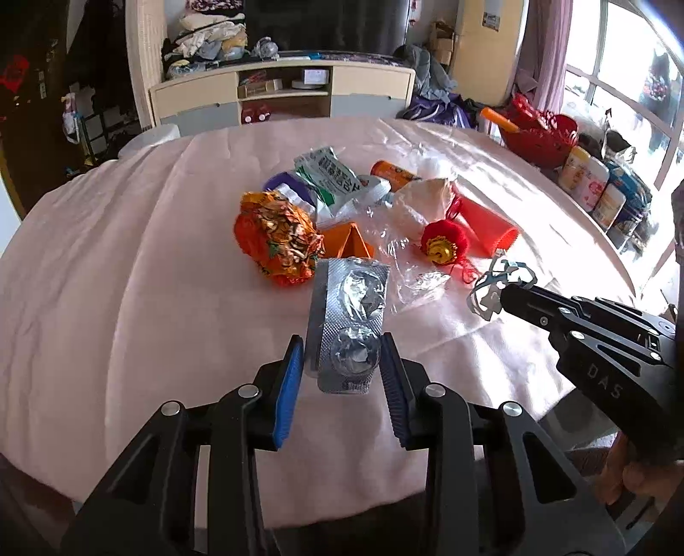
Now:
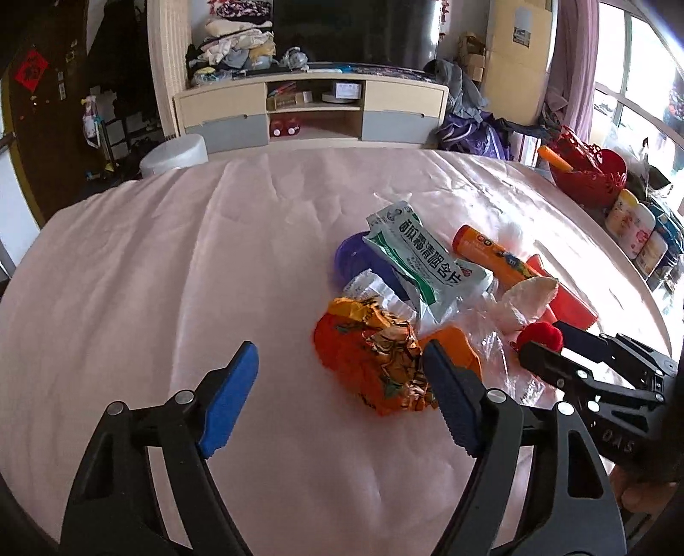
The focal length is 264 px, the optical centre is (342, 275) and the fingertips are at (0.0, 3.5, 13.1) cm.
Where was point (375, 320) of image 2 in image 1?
[267, 200]
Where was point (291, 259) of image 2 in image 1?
[232, 195]
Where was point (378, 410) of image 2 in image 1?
[273, 276]
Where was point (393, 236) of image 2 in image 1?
[312, 168]
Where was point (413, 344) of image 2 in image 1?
[290, 213]
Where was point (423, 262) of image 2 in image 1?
[333, 182]
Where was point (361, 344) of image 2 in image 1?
[254, 218]
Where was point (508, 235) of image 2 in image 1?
[425, 169]
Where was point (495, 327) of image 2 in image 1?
[397, 229]
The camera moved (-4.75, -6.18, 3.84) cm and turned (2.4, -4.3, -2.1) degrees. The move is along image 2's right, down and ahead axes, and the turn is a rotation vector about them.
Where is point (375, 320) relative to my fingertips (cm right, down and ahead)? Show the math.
Same point in image 1: (267, 200)
Lens distortion: small
With the camera's turn undone = (267, 200) rotated by (-2.4, 4.3, 2.1) degrees = (291, 211)
Disparity in y = 211 - 320 = -109 px
Pixels from centre = 211 - 275 = -64 px
Depth = (focal length × move down - pixels from centre × move ahead) / disparity = (264 × (-6.18) - (-64) × 3.84) / (-109) = (-1631.52 - (-245.76)) / (-109) = -1385.76 / (-109) = 12.7 cm
Right of the camera = (x - centre x) × depth / focal length = (375 - 342) × 12.7 / 264 = 1.6 cm
Down from the camera = (y - centre y) × depth / focal length = (320 - 275) × 12.7 / 264 = 2.2 cm
From the fingertips = (right, down, depth) - fingertips = (1.6, 2.2, 12.7) - (0.0, 3.5, 13.1) = (1.6, -1.3, -0.4) cm
Would the fingertips close on that exact spot? maybe
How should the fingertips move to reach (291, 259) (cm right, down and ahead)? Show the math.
Same point in image 1: (232, 195)
Lens distortion: too large to triangulate
Estimated depth ≈ 21.1 cm
Right of the camera = (x - centre x) × depth / focal length = (291 - 342) × 21.1 / 264 = -4.1 cm
Down from the camera = (y - centre y) × depth / focal length = (259 - 275) × 21.1 / 264 = -1.3 cm
From the fingertips = (right, down, depth) - fingertips = (-4.1, -1.3, 21.1) - (0.0, 3.5, 13.1) = (-4.1, -4.8, 8.0) cm
Would the fingertips close on that exact spot? no
